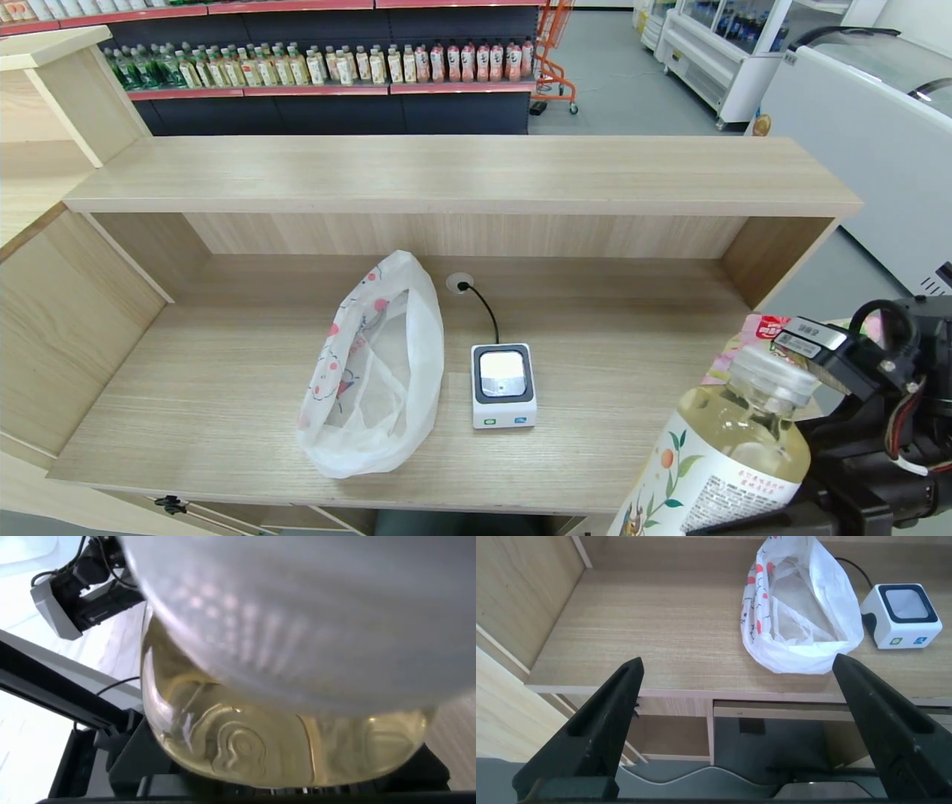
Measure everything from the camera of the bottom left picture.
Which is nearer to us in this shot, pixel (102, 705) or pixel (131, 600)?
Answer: Pixel (102, 705).
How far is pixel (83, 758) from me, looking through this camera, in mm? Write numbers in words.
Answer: Four hundred six millimetres.
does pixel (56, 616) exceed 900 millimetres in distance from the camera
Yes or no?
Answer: No.
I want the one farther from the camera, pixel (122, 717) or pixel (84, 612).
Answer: Pixel (84, 612).
